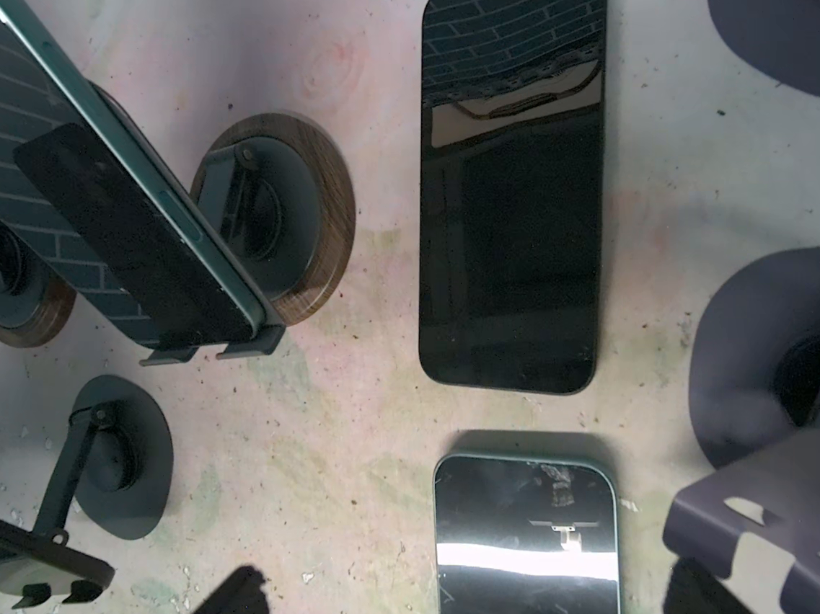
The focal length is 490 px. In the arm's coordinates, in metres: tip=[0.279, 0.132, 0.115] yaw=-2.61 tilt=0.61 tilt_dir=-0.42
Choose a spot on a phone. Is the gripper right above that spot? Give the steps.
Phone: at (512, 143)
Spot straight below the gripper: (547, 456)
Gap right in the image ≈ -0.012 m
Gap up in the image ≈ 0.110 m
Image right, in the arm's axes = (cos(yaw), sin(yaw)) = (cos(-2.61), sin(-2.61)) = (-0.862, -0.507)
Image up, in the arm's axes = (-sin(yaw), cos(yaw)) = (0.507, -0.862)
Move = gap right * image right + gap up * image up = -0.012 * (-0.862, -0.507) + 0.110 * (0.507, -0.862) = (0.066, -0.089) m
Goal = tip + move = (0.279, 0.132) + (0.066, -0.089) = (0.345, 0.043) m
Distance to move = sqrt(0.066^2 + (-0.089)^2) = 0.111 m
Lined up (within 0.02 m)? 0.111 >= 0.02, so no
